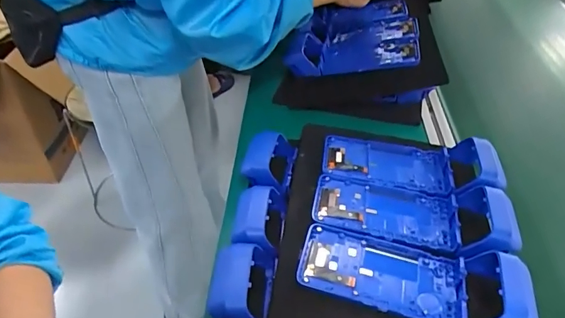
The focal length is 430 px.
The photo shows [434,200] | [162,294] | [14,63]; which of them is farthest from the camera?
[14,63]

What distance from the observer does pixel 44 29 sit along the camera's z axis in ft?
2.353

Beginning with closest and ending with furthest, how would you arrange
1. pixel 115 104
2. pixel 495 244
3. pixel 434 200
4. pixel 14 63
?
pixel 495 244
pixel 434 200
pixel 115 104
pixel 14 63

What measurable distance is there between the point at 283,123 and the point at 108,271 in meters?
1.049

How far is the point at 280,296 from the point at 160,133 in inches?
20.32

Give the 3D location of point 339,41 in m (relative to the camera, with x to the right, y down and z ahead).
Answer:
(0.113, -0.232, 0.862)

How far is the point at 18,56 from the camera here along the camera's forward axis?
1.250 meters

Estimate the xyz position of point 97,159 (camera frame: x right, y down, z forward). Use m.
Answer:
(-0.655, 0.001, 1.539)

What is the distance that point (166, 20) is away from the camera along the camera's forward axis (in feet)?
2.237

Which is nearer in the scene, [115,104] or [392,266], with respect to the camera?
[392,266]

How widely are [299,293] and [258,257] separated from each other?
69mm

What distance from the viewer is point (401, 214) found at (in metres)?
0.524

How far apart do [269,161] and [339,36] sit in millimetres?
403

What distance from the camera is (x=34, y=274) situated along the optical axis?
1.187 feet

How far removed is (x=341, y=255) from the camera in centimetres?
47.2

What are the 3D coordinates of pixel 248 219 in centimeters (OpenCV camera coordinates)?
(-3.9, 6.9, 50.0)

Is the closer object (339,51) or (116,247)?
(339,51)

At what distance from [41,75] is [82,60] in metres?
0.653

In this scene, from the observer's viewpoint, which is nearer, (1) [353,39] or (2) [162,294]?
(1) [353,39]

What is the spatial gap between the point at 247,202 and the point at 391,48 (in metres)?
0.439

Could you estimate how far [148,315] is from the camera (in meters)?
1.447

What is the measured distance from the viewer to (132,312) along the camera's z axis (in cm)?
146.1

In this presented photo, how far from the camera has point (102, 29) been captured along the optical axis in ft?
2.305
